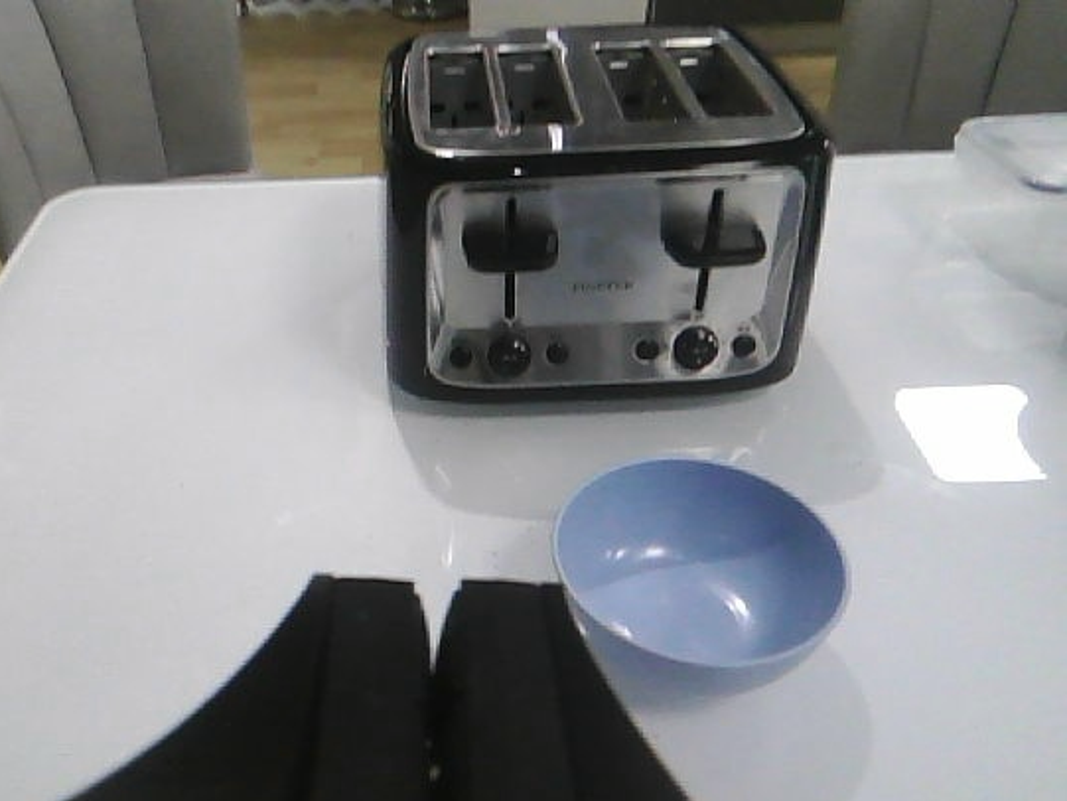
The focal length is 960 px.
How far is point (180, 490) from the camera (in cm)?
58.7
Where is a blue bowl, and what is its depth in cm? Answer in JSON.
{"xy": [697, 561], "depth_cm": 51.4}
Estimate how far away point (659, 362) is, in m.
0.60
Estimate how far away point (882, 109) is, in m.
1.61
